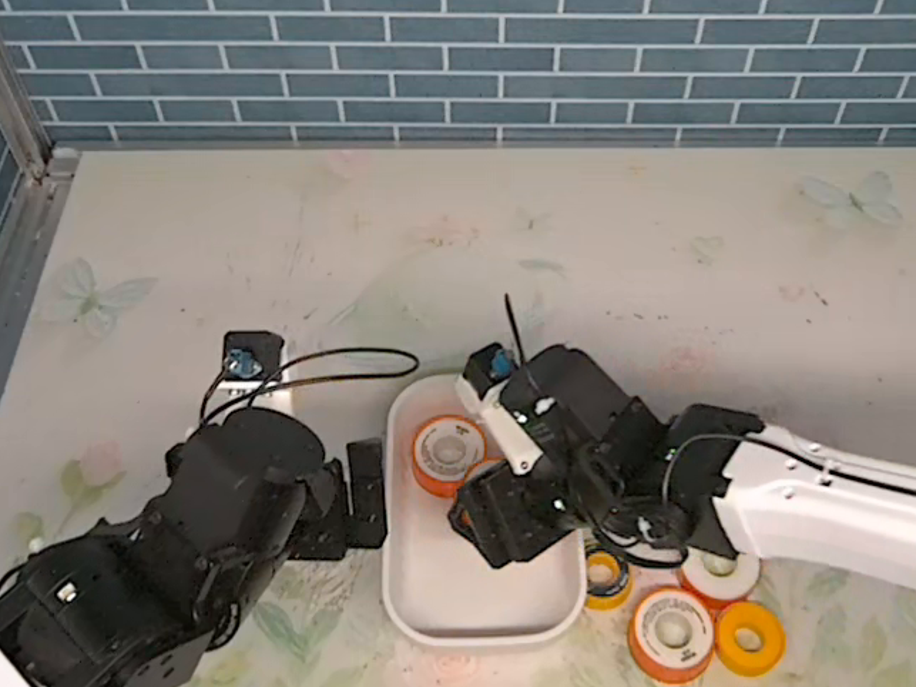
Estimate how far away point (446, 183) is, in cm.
121.4
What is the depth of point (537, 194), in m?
1.21
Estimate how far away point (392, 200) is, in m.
1.19
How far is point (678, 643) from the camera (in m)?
0.86
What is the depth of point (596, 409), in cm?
65.6
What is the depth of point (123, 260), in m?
1.13
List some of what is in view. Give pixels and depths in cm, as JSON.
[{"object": "orange white tape roll flat", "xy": [671, 632], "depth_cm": 87.1}, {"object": "white storage box", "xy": [440, 587], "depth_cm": 89.8}, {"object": "large orange white tape roll", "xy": [714, 576], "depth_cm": 88.9}, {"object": "orange tape roll upright", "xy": [440, 469], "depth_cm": 94.1}, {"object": "yellow orange tape roll", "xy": [751, 642], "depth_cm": 87.1}, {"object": "yellow black tape roll", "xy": [609, 579], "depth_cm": 90.2}]
